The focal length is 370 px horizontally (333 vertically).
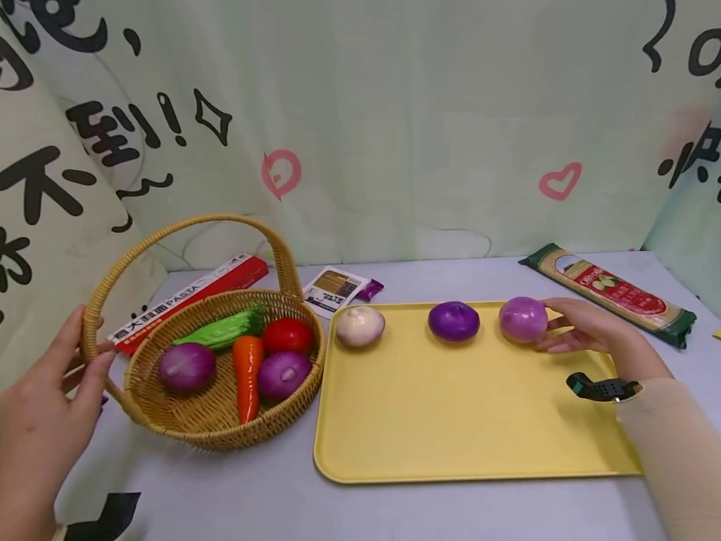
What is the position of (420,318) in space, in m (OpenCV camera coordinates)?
(0.102, 0.090, 0.615)

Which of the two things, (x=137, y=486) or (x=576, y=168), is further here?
(x=576, y=168)

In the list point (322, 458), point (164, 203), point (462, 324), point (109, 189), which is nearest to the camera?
point (322, 458)

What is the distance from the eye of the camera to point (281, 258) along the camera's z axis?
523 mm

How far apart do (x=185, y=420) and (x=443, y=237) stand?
0.53 meters

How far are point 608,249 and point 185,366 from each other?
814 millimetres

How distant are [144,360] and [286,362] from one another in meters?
0.20

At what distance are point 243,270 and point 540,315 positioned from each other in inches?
21.06

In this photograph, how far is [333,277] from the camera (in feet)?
2.32

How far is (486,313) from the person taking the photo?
597mm

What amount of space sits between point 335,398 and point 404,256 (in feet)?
1.15

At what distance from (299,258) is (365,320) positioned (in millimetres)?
257

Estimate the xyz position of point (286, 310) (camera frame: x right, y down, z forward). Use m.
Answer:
(-0.117, 0.070, 0.595)

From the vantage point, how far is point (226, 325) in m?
0.58

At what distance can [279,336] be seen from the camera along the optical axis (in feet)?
1.79

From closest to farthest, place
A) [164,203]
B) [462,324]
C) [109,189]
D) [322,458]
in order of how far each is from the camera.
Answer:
[322,458] < [462,324] < [109,189] < [164,203]

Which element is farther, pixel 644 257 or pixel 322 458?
pixel 644 257

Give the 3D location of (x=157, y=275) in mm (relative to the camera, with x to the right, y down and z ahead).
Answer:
(-380, 11, 720)

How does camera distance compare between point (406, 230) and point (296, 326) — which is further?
point (406, 230)

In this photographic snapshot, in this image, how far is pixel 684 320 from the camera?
54.4 centimetres

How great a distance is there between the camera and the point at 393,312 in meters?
0.63

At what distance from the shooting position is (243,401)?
19.73 inches

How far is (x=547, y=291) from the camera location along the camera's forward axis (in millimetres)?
632
